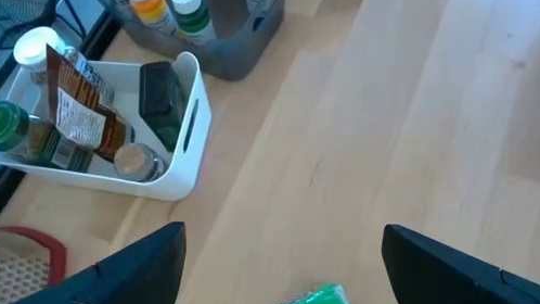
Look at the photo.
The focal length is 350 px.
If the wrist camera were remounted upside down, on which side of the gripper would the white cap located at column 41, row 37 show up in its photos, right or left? Right
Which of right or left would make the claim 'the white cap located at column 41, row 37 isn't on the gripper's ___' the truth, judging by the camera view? Right
